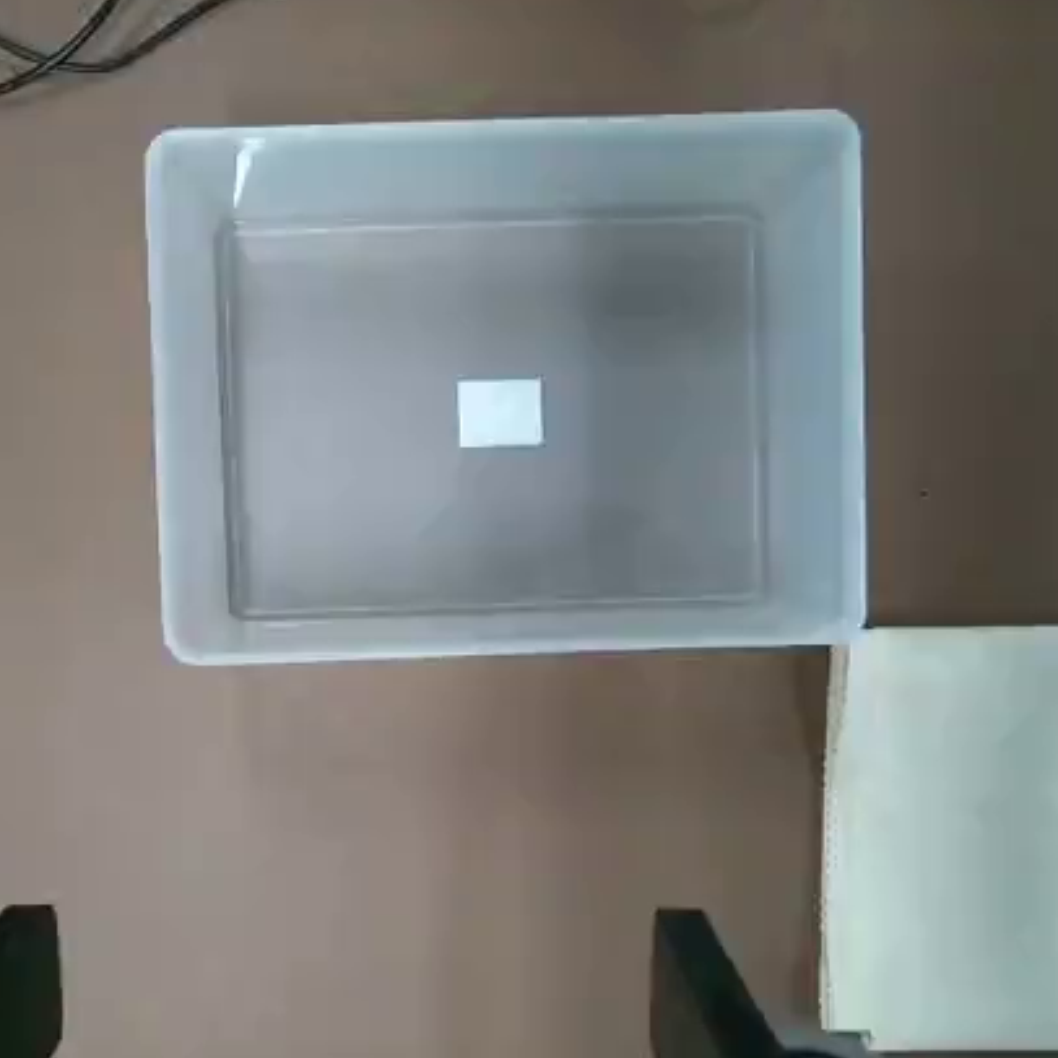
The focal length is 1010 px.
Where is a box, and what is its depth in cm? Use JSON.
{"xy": [500, 388], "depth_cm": 55.9}
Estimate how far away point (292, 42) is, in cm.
54.7
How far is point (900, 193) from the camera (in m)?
0.55
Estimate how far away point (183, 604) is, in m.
0.48
